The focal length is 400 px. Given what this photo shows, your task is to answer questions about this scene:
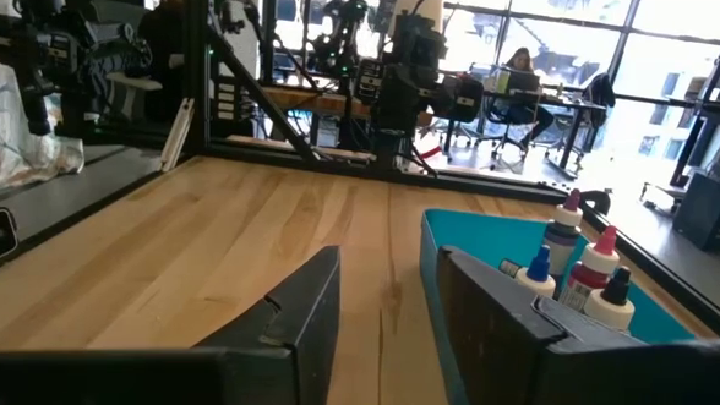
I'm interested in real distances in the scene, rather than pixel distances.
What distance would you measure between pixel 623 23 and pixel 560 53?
0.584 metres

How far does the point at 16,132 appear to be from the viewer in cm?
220.3

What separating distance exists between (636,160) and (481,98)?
4.061 metres

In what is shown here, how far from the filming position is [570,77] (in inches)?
148.07

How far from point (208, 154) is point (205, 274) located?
1.389 ft

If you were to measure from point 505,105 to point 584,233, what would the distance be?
3321 mm

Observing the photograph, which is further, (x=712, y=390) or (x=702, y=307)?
(x=702, y=307)

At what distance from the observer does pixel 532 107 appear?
3609mm

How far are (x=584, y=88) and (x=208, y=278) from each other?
13.877ft

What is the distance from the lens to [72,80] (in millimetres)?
675

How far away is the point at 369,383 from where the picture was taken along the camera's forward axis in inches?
11.78

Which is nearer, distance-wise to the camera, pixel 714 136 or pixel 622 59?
pixel 714 136

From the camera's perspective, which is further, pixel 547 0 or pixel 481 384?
pixel 547 0

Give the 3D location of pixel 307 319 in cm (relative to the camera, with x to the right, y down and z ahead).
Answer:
(-0.9, 2.0, 6.6)

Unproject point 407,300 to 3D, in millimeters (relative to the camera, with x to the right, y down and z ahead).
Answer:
(48, 100, 406)

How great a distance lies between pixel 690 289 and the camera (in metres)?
0.476

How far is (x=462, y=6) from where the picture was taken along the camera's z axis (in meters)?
3.727

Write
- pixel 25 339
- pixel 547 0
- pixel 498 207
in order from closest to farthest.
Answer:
pixel 25 339 < pixel 498 207 < pixel 547 0

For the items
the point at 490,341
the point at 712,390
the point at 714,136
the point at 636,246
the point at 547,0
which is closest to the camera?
the point at 712,390

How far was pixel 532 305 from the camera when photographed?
0.230 feet

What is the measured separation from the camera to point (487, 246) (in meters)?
0.477

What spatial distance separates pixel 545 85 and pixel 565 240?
3.878 meters

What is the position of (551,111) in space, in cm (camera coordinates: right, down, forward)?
(181.0, -85.6, 372.3)
